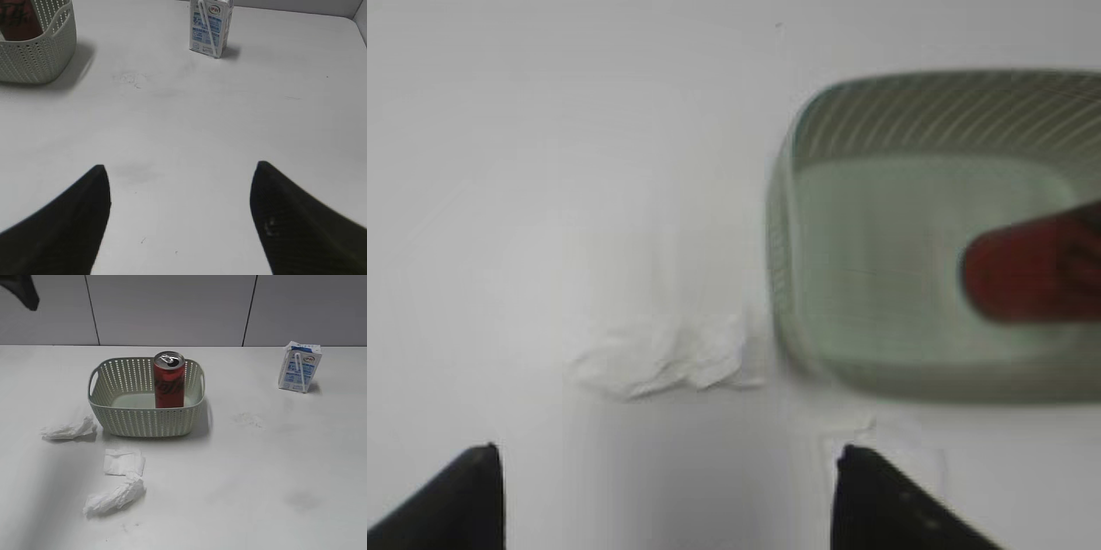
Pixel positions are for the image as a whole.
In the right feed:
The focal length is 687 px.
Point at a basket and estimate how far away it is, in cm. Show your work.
Pixel: (793, 279)
Endpoints: (934, 72), (934, 401)
Span in pixels = 401 - 72 = 329 px
Real span ≈ 17.7 cm
Distance = focal length × real span / span in pixels = 687 × 17.7 / 329 = 37.0 cm
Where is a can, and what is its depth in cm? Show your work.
Pixel: (1038, 273)
Endpoints: (1031, 220), (1031, 322)
Span in pixels = 322 - 220 = 102 px
Real span ≈ 5.4 cm
Distance = focal length × real span / span in pixels = 687 × 5.4 / 102 = 36.4 cm
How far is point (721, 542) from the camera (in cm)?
37.5
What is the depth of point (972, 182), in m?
0.395
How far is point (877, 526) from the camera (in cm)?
9.8
